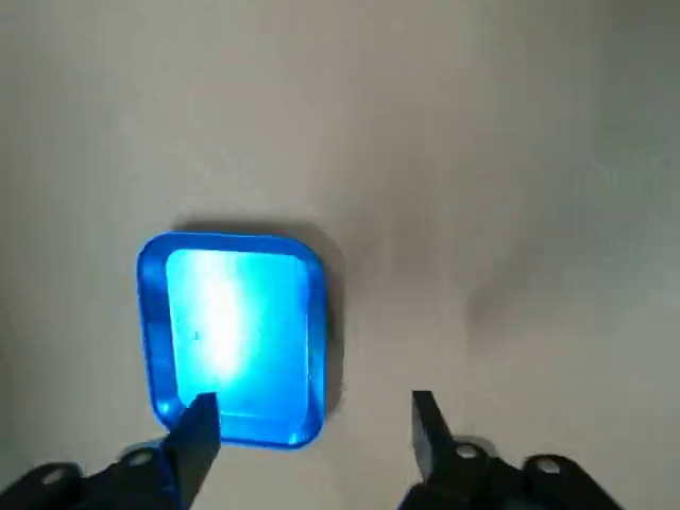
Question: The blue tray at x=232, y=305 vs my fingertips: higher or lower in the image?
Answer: Higher.

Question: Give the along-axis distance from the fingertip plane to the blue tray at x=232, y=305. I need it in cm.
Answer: 5.2 centimeters.

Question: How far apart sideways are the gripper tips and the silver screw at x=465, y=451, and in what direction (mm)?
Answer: Right by 39 millimeters.

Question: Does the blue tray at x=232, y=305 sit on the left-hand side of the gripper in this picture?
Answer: Yes.

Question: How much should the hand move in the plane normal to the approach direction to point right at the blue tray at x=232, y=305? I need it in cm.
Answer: Left by 4.6 centimeters, up by 2.5 centimeters.

